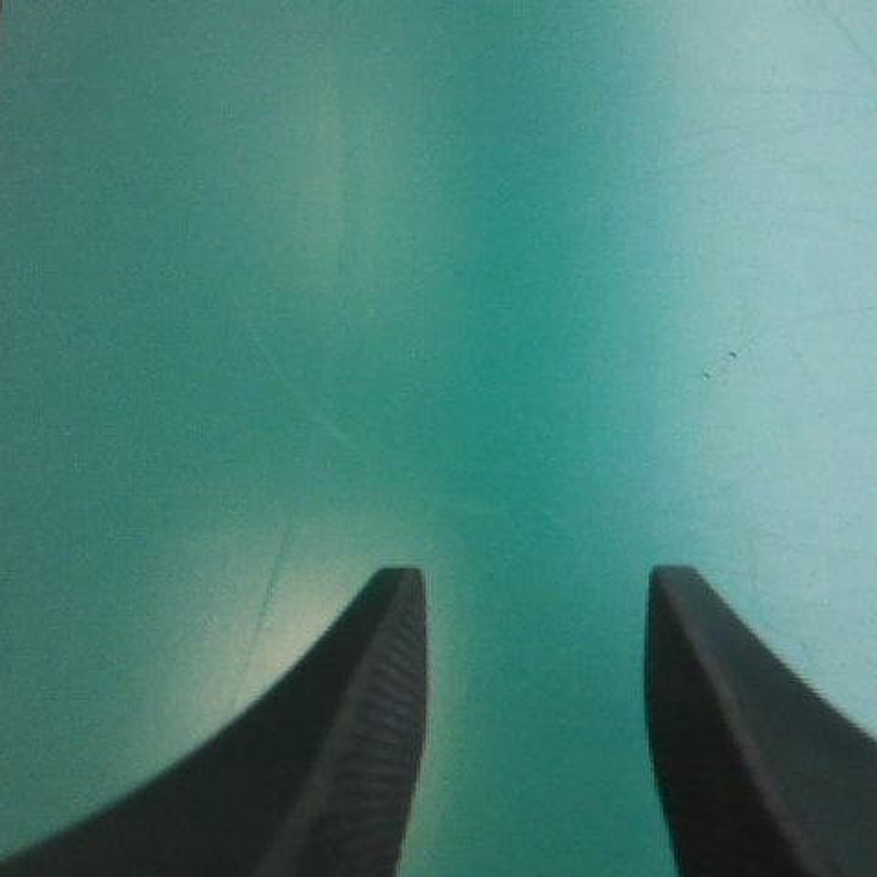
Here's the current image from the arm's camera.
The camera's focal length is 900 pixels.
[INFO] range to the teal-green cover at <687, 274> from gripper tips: 275 mm.
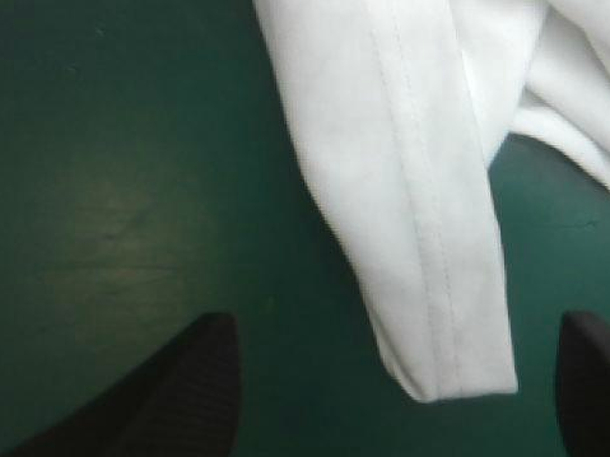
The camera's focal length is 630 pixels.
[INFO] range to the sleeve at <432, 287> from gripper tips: 49 mm.
